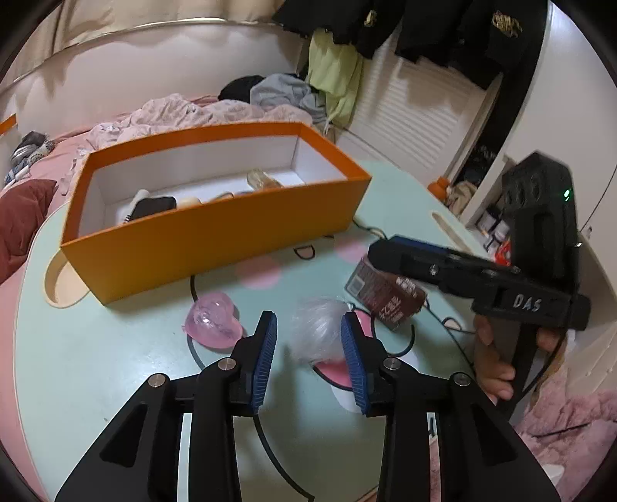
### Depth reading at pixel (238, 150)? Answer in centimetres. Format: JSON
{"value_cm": 23}

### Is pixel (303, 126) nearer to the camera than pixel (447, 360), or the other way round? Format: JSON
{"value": "pixel (447, 360)"}

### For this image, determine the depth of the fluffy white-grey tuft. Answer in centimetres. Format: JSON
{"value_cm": 13}

